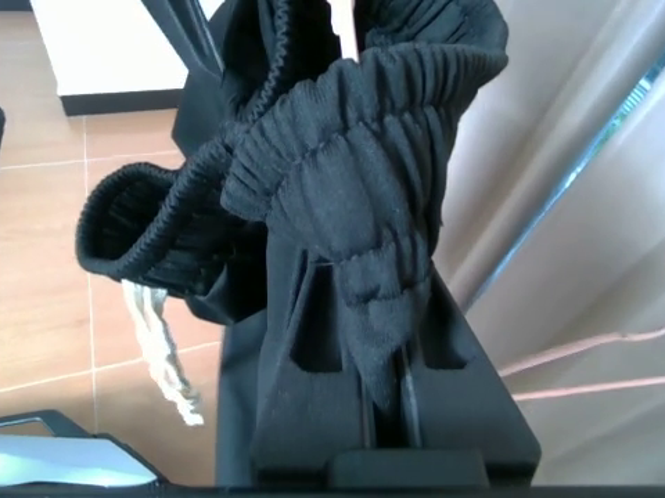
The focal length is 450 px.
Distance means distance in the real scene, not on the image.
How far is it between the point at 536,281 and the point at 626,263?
0.141 meters

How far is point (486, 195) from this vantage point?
0.855m

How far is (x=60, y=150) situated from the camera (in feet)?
5.304

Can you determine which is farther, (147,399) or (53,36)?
(53,36)

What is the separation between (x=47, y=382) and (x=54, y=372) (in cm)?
2.7

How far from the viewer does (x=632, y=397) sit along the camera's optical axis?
0.632 metres

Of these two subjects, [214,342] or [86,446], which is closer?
[86,446]

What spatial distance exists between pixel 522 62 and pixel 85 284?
125.5 cm

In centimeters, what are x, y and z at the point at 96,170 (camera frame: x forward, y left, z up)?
(158.8, 84.8, 28.1)

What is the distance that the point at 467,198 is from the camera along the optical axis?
2.949 feet

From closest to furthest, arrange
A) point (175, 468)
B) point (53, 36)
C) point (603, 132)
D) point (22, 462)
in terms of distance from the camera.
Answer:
point (603, 132) < point (22, 462) < point (175, 468) < point (53, 36)

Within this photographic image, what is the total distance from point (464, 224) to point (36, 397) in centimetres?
110.8

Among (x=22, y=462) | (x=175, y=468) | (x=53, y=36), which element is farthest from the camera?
(x=53, y=36)

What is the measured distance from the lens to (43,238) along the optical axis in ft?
4.477

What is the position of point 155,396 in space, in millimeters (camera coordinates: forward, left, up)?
(1146, 457, -383)

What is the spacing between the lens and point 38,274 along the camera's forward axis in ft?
4.229

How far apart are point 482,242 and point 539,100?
279 millimetres

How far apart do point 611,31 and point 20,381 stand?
1.398m

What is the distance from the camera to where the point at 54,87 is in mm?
1826

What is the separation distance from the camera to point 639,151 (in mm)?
532

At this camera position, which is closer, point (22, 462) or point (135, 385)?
point (22, 462)

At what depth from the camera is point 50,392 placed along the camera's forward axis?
1.101m

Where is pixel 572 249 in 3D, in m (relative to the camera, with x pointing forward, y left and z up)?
(0.658, -0.358, -0.001)
